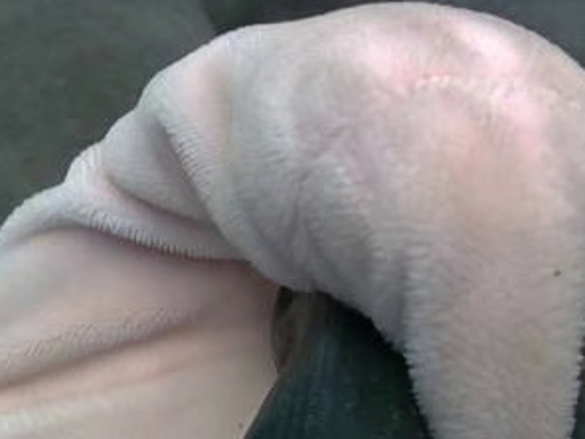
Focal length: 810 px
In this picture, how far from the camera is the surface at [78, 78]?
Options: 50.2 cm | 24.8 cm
50.2 cm

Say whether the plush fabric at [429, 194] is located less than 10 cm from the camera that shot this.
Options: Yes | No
Yes

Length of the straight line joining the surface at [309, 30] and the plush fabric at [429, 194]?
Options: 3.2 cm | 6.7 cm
3.2 cm

